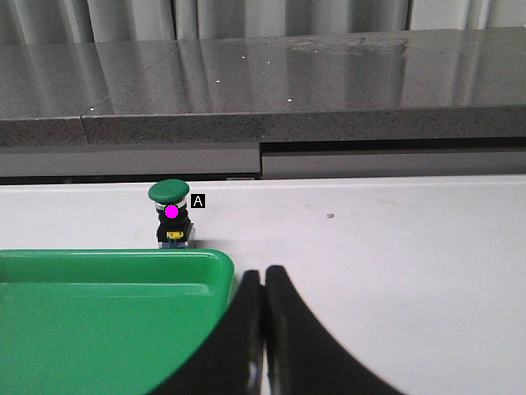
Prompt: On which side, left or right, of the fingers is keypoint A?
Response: Left.

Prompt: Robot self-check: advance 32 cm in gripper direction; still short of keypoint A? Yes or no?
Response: No.

